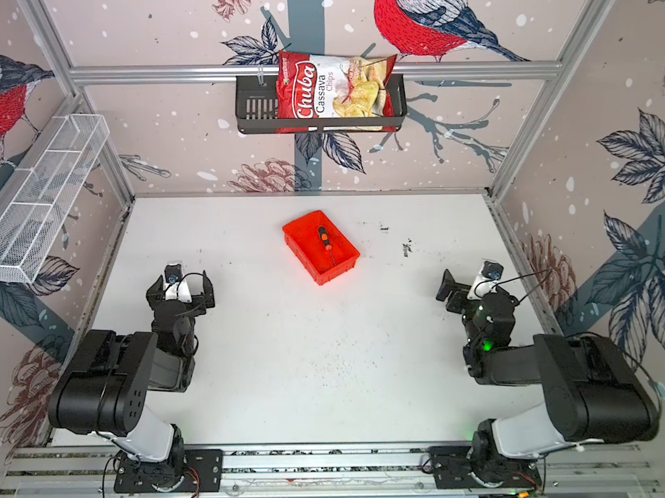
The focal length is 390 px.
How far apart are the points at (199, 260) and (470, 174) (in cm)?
87.3
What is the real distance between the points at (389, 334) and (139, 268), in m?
0.682
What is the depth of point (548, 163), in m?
1.053
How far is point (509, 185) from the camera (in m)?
1.208
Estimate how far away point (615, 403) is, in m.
0.452
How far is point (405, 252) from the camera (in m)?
1.091
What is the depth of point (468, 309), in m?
0.809
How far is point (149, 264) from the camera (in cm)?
106.9
